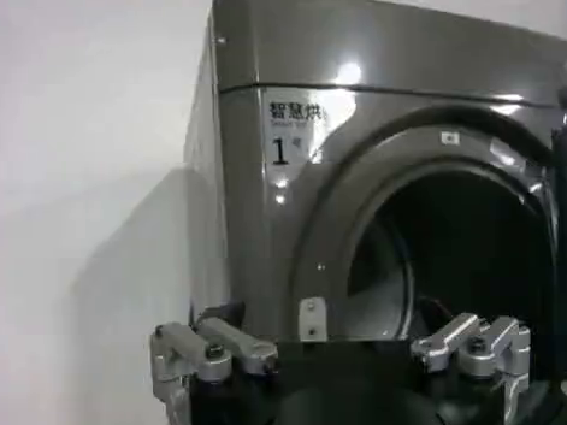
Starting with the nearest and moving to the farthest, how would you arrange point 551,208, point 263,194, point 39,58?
point 263,194, point 551,208, point 39,58

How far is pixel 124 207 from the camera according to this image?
3.647 ft

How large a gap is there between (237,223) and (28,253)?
31.88 inches

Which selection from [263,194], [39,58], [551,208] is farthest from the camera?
[39,58]

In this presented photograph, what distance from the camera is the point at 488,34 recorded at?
0.59 meters

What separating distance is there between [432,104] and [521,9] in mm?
1847

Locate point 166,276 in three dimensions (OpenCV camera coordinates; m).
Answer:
(-0.314, 0.173, 1.107)

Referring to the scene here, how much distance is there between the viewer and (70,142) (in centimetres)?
110.0

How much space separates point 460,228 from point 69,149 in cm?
98.9

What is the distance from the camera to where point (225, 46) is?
496mm

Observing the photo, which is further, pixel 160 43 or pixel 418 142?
pixel 160 43

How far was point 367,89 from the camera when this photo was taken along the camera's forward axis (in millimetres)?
511

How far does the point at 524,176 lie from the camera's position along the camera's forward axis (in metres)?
0.60

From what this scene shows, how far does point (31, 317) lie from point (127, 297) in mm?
211

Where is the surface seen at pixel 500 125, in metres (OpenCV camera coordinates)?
(0.332, -0.133, 0.582)

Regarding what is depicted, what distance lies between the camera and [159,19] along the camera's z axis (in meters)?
1.22

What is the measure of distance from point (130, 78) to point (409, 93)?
90.5 centimetres

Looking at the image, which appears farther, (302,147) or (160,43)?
(160,43)

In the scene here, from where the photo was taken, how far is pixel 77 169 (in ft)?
3.59

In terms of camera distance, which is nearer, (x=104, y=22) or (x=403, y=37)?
(x=403, y=37)

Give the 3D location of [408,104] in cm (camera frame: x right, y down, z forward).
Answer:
(17.0, -14.6, 52.5)

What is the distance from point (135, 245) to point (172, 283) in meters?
0.14

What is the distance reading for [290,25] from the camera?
1.631 feet
